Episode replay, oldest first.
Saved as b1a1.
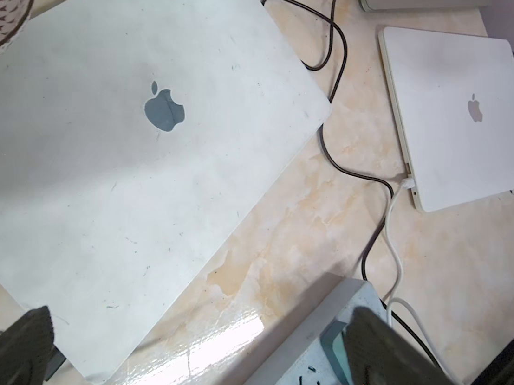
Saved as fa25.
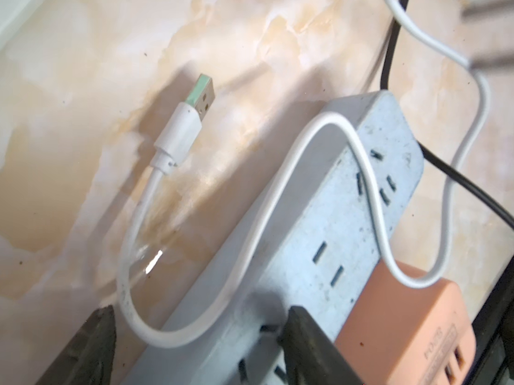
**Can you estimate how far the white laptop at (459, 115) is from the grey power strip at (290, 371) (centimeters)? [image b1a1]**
38.8cm.

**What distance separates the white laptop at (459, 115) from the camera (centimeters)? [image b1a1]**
46.9cm.

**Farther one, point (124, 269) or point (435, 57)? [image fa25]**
Point (435, 57).

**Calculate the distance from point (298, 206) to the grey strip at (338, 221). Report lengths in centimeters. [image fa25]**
1.7cm.

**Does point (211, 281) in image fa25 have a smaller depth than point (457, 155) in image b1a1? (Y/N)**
Y.

